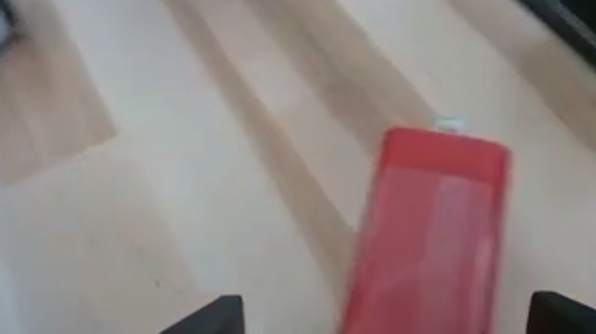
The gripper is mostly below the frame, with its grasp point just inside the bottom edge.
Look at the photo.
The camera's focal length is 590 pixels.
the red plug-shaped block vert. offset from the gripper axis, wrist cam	Up by 0.7 cm
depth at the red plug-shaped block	10.6 cm
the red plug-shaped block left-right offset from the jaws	Right by 0.4 cm
